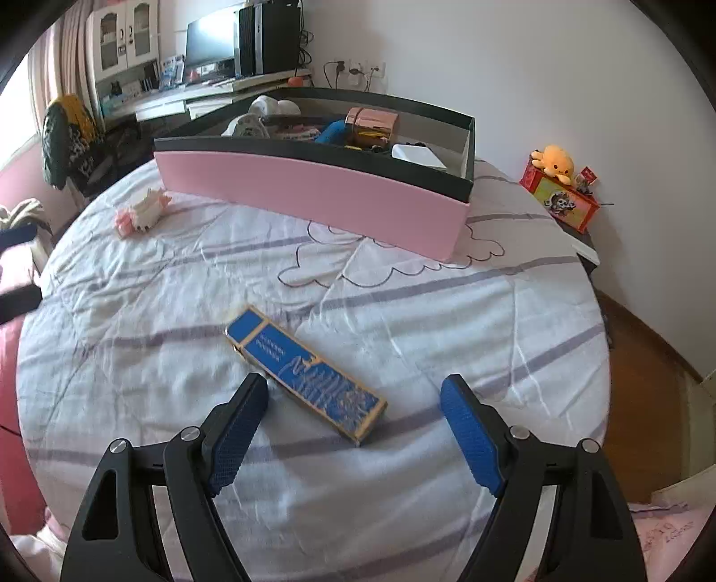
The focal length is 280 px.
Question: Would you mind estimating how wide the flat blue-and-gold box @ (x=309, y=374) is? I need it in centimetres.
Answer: Maybe 1.9 cm.

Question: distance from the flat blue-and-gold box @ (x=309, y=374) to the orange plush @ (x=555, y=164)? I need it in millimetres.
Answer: 1139 mm

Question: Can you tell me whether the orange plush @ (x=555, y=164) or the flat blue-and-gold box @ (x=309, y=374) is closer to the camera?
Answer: The flat blue-and-gold box, by the look of it.

